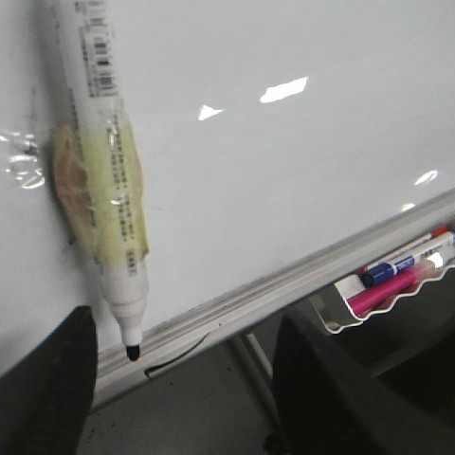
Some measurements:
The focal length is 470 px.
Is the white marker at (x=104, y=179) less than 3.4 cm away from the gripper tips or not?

no

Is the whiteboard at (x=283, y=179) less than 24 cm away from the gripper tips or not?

yes

